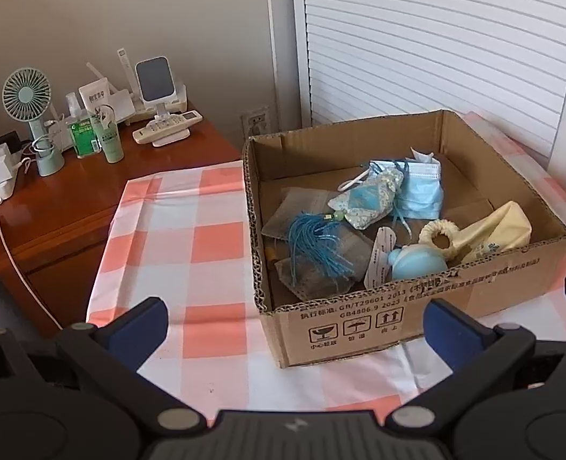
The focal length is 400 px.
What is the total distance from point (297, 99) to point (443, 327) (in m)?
1.067

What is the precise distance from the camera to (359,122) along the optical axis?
0.443m

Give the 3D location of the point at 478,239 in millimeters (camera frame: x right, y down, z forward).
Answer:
(156, 9, 291)

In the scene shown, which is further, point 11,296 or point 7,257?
point 11,296

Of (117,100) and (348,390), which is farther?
(117,100)

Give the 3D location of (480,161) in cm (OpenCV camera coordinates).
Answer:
(21.5, -7.3, 39.3)

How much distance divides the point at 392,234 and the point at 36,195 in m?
0.623

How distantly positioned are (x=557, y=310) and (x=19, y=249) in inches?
27.85

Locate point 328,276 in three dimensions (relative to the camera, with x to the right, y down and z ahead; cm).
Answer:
(3.6, 3.7, 31.6)

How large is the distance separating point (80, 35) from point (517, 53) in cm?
86.8

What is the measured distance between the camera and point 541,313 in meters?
0.299

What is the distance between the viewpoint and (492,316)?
30.5 centimetres

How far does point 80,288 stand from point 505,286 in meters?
0.634

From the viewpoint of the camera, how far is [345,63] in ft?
2.805

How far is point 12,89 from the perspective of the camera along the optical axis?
0.580 metres

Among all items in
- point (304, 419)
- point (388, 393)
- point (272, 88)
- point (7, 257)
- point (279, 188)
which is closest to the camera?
point (304, 419)

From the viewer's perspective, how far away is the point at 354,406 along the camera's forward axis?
271mm

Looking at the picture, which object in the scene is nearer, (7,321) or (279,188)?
(279,188)

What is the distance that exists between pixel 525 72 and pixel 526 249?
1.193 ft

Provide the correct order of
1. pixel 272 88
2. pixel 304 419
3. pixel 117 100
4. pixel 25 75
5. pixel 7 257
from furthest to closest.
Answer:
pixel 272 88
pixel 117 100
pixel 25 75
pixel 7 257
pixel 304 419

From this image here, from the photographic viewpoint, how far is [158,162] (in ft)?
2.183

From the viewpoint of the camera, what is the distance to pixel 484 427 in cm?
5.4

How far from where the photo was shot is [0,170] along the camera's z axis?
60.8cm
